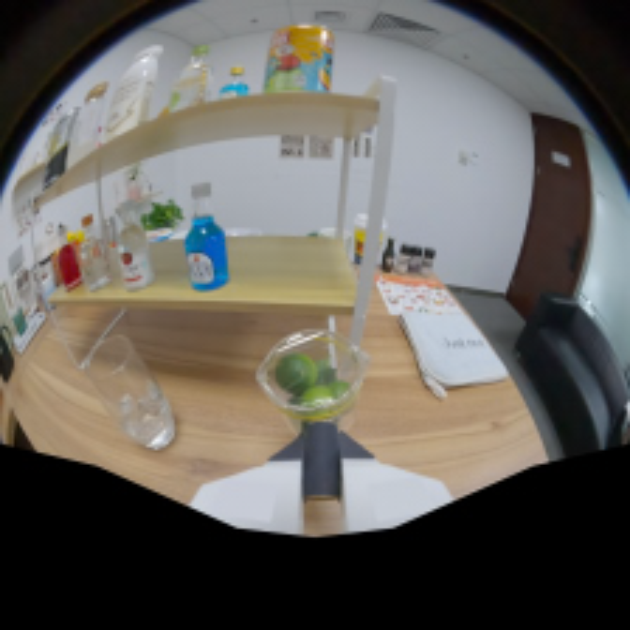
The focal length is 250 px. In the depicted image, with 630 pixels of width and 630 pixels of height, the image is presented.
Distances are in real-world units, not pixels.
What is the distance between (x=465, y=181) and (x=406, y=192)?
0.623 m

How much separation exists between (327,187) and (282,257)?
1730 mm

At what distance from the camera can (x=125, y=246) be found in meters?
0.182

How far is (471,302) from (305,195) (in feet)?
6.009

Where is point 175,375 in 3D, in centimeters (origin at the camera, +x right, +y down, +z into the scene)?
(-21.1, 8.9, 32.2)

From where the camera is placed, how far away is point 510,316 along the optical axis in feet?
6.262

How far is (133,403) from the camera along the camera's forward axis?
16.7cm

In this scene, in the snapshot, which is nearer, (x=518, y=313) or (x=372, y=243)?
(x=372, y=243)

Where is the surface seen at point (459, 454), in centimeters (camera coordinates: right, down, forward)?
(18.4, 17.5, 23.5)

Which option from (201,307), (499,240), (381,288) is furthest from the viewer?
(499,240)

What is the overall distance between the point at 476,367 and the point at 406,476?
35.9cm

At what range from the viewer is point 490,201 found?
168.0cm

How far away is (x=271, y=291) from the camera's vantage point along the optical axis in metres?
0.219

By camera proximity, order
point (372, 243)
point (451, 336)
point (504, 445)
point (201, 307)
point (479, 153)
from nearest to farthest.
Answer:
point (372, 243)
point (201, 307)
point (504, 445)
point (451, 336)
point (479, 153)

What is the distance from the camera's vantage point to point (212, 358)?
0.358 metres

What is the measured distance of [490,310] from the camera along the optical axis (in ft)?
6.412

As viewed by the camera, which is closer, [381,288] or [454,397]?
[454,397]

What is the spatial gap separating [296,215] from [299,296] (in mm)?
1842

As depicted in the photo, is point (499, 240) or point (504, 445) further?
point (499, 240)

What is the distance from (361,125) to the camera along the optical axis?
17.9 centimetres

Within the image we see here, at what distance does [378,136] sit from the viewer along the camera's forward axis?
4.94 inches

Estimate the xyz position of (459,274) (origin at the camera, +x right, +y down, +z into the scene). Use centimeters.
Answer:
(145.2, -42.8, 213.9)

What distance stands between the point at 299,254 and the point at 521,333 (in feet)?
6.061
